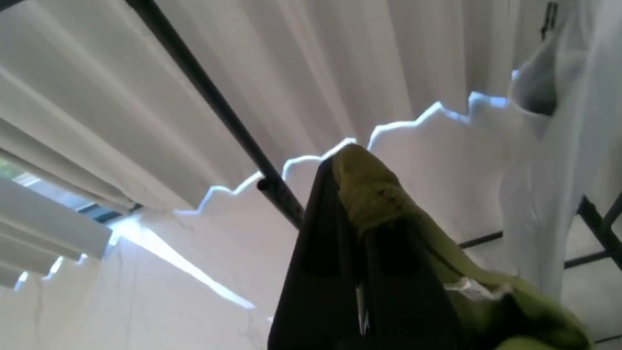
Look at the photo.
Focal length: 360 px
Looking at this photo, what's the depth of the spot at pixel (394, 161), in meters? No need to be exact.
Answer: About 1.41 m.
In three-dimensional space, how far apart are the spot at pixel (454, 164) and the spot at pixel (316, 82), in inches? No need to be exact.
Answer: About 24 in.
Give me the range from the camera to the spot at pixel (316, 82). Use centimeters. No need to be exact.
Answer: About 129 cm.
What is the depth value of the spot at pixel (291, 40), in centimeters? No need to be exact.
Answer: About 113 cm.
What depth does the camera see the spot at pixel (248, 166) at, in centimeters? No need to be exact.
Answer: About 155 cm.
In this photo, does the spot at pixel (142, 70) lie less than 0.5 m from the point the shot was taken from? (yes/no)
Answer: No.
